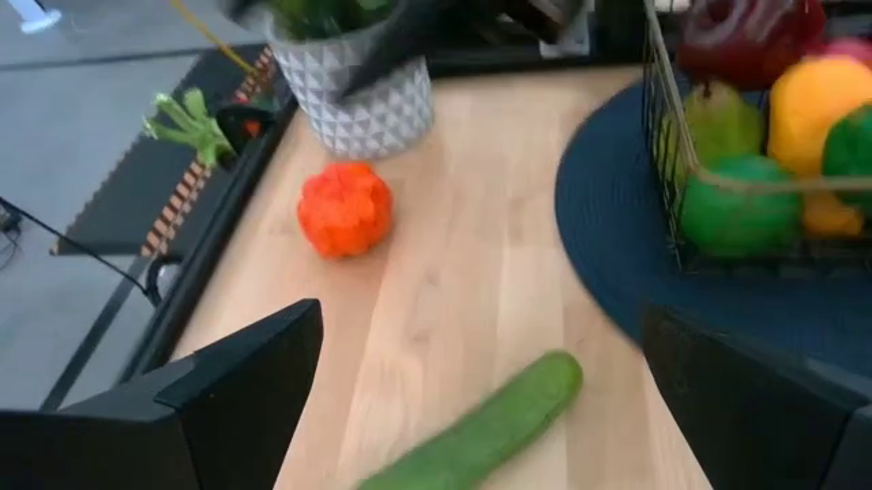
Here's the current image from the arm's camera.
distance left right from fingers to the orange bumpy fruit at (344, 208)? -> About 84 mm to the left.
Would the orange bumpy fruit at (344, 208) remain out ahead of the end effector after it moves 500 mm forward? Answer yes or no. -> No.
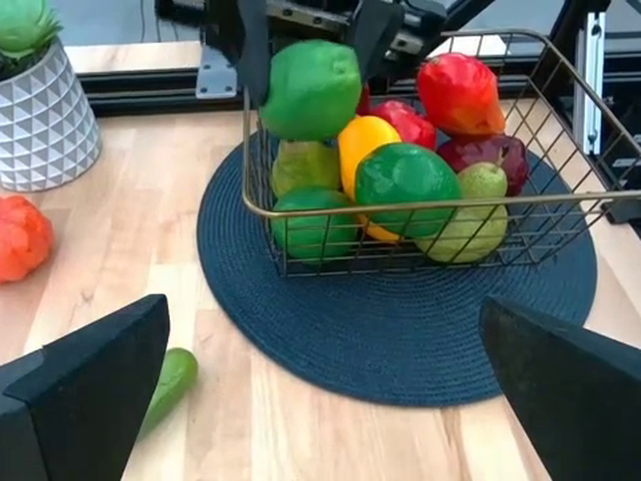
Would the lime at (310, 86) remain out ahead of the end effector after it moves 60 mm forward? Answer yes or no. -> Yes.
